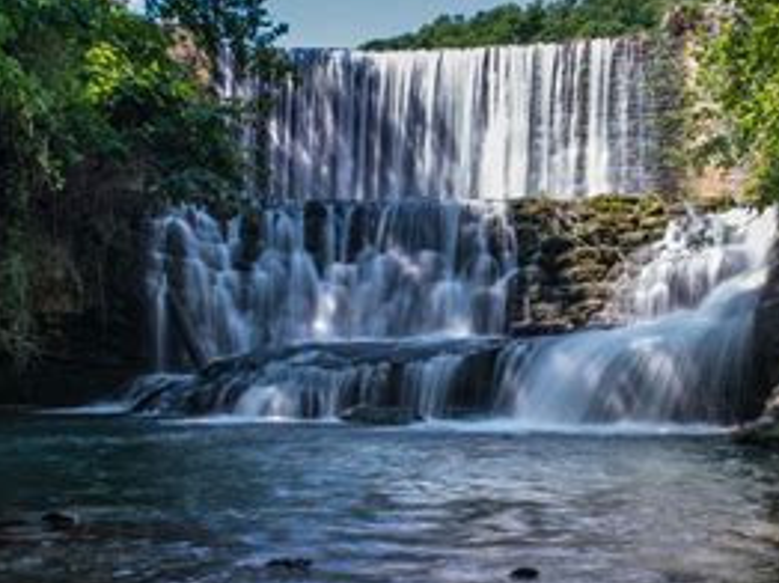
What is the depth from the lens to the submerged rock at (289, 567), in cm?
522.7
